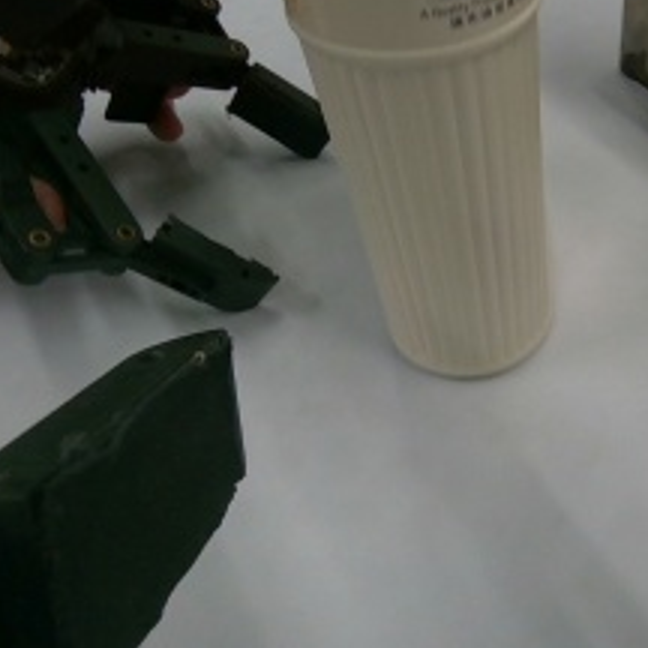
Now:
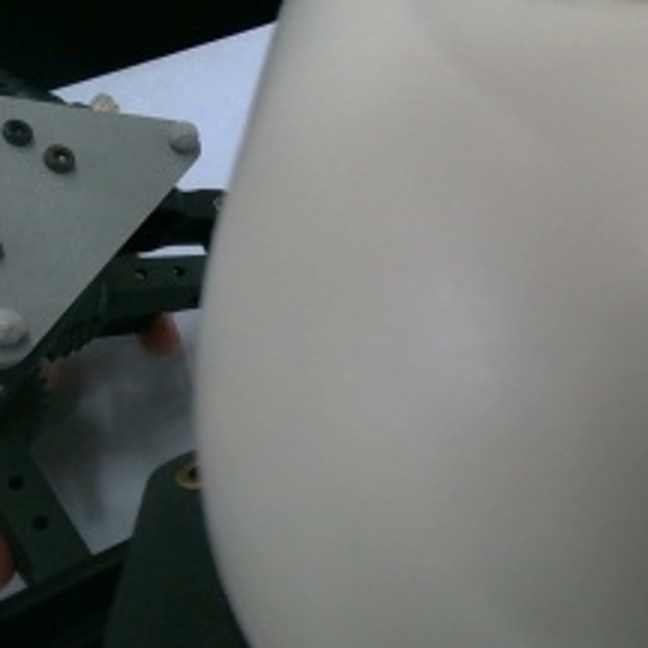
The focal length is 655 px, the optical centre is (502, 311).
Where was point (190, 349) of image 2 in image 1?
[188, 142]
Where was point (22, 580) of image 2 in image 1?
[72, 208]
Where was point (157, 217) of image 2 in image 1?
out of view
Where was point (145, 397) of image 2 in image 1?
[156, 182]
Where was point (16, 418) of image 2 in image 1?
[62, 104]
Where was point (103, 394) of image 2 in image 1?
[123, 183]
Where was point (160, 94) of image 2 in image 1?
out of view
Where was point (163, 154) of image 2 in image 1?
out of view
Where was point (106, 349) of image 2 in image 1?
[123, 156]
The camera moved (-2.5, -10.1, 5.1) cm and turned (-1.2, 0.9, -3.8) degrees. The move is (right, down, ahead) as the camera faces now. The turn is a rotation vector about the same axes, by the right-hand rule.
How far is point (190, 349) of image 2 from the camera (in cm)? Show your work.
Same point in image 1: (188, 142)
Lens distortion: small
Without the rotation = (188, 142) rotated by (1.2, -0.9, 3.8) degrees = (186, 105)
Disparity in y = 105 - 349 = -244 px
Pixels from centre = 105 - 311 = -206 px
Depth = (focal length * move down - pixels from centre * move ahead) / disparity = (655 * (-10.1) - (-206) * 5.1) / (-244) = (-6615.5 - (-1050.6)) / (-244) = -5564.9 / (-244) = 22.8 cm
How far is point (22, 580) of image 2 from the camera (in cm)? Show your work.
Same point in image 1: (72, 208)
Lens distortion: small
Without the rotation = (72, 208) rotated by (1.2, -0.9, 3.8) degrees = (64, 164)
Disparity in y = 164 - 580 = -416 px
Pixels from centre = 164 - 311 = -147 px
Depth = (focal length * move down - pixels from centre * move ahead) / disparity = (655 * (-10.1) - (-147) * 5.1) / (-416) = (-6615.5 - (-749.7)) / (-416) = -5865.8 / (-416) = 14.1 cm
